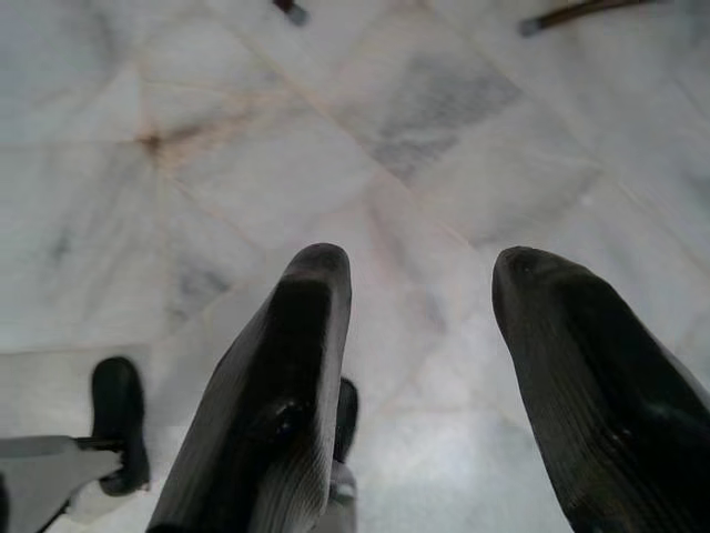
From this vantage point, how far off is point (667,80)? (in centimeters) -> roughly 84.8 centimeters
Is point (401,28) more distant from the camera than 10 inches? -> yes
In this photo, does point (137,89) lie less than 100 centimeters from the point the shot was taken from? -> yes
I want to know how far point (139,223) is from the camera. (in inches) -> roughly 27.0 inches
